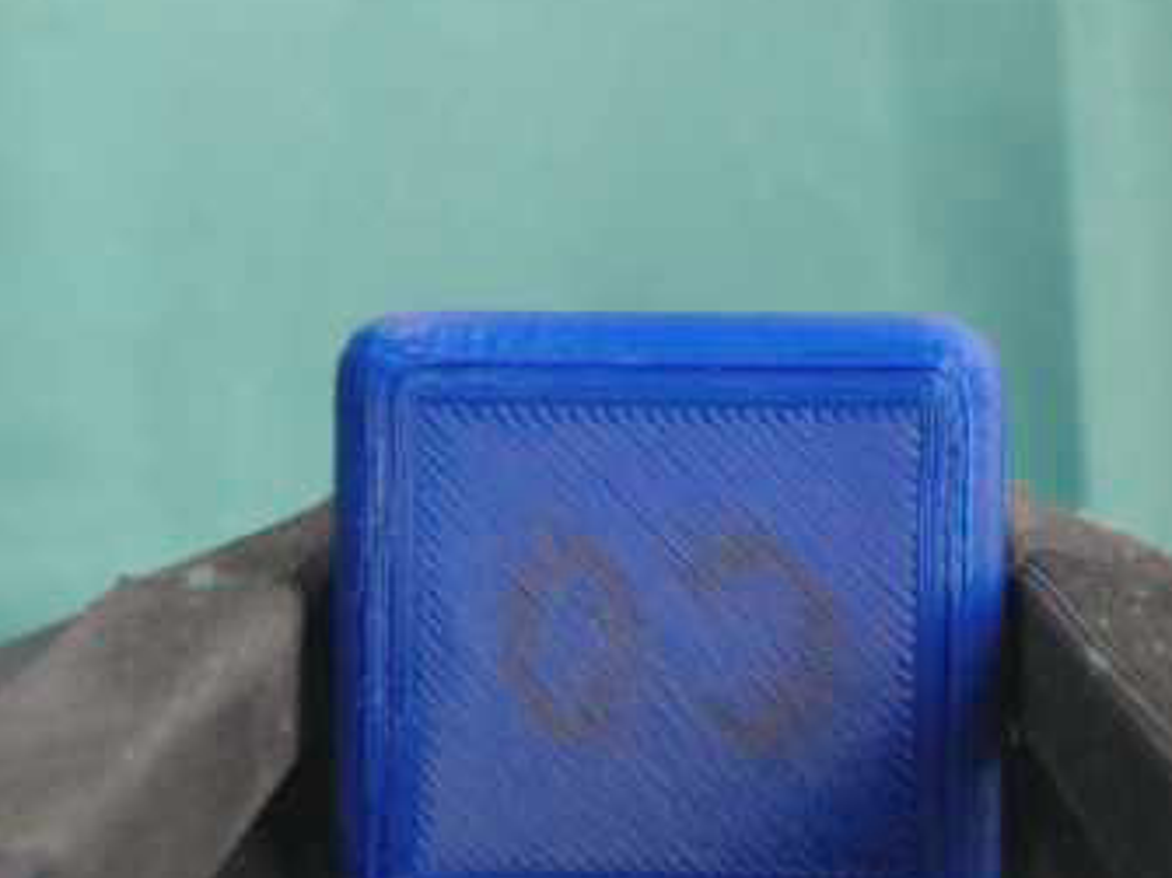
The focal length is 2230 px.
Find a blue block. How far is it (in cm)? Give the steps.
Location: (676, 564)
Edges: (338, 626), (1000, 636)
Size in pixels = sqrt((1000 - 338)^2 + (636 - 626)^2) = 662 px
Actual size: about 4.2 cm
Depth = focal length * actual size / size in pixels = 2230 * 4.2 / 662 = 14.1 cm
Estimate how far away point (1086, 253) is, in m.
0.466
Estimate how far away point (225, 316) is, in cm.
45.8
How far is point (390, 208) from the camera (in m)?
0.467
